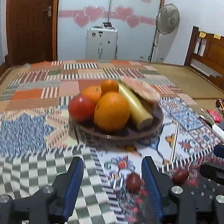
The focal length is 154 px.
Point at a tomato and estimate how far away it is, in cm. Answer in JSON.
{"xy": [82, 108], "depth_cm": 25.6}
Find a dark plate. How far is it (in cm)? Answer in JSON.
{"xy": [153, 127], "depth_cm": 27.9}
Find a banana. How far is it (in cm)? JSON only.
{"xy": [135, 108], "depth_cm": 27.8}
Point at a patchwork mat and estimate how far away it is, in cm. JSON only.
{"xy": [68, 85], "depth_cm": 86.3}
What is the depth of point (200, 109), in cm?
81.3
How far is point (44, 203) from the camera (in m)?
0.07
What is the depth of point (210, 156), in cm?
26.1
